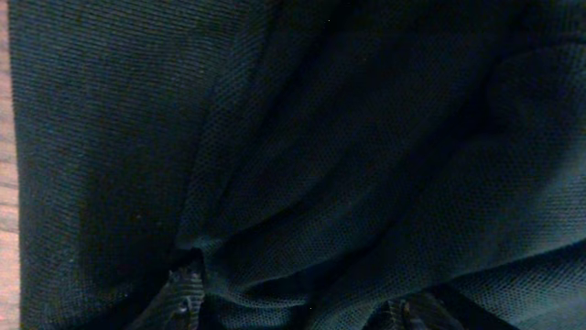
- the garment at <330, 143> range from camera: 79 mm.
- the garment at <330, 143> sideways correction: Right 10 mm.
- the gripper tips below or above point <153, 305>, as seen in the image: Above.
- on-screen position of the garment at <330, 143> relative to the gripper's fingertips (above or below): Above.
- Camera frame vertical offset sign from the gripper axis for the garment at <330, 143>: Up.
